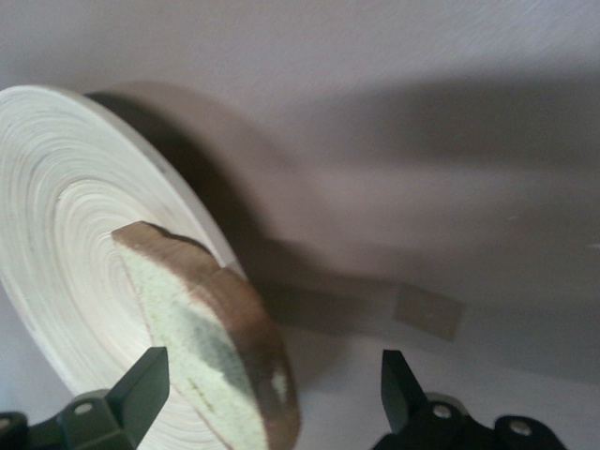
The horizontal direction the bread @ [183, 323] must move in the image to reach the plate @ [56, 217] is left.
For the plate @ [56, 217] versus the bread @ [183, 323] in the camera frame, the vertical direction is up.
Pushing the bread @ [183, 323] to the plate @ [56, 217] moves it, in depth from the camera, farther
